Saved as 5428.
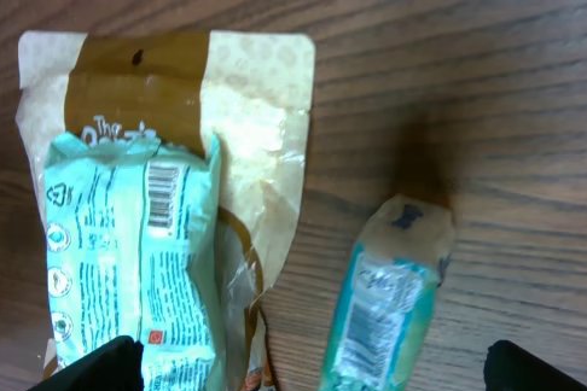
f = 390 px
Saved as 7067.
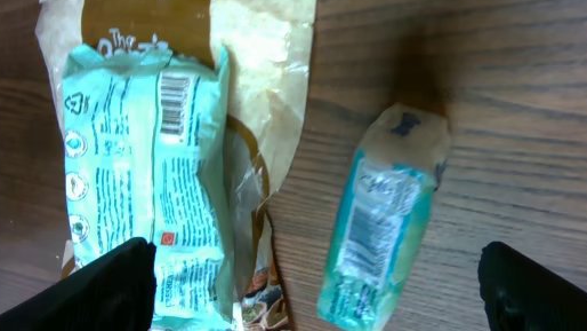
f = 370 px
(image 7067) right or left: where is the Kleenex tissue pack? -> right
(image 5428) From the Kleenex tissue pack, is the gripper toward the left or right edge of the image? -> left
